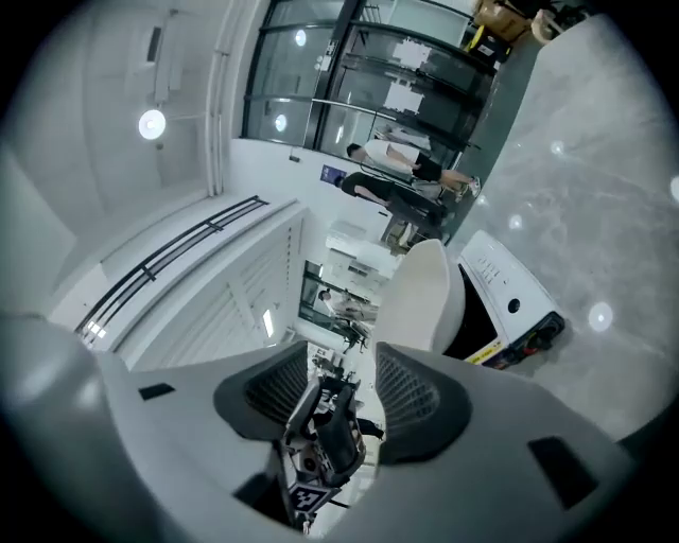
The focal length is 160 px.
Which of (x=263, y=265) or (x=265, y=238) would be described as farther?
(x=263, y=265)

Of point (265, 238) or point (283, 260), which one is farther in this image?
point (283, 260)

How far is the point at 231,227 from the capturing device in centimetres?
173.7

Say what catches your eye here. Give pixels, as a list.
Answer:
- pan [423, 302]

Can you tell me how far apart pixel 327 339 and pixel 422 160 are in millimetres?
4603

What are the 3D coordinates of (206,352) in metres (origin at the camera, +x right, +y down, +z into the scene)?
(-1.912, 1.205, 1.738)

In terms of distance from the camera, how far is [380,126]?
5.399 ft

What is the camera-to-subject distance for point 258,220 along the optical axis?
1980mm

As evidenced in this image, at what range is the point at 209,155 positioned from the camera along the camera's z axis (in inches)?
82.59

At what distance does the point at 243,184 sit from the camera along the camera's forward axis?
9.053 feet

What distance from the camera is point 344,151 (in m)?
2.20

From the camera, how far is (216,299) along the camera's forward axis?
174.6 centimetres

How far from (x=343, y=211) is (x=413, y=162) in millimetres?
1435

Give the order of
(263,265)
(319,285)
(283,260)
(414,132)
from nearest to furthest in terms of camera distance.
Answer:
(414,132), (263,265), (283,260), (319,285)

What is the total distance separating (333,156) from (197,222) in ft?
8.03

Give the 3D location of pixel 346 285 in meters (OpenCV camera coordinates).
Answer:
(0.127, 0.342, 3.150)

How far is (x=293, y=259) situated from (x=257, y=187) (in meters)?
1.72

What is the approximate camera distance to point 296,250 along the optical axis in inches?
134.94
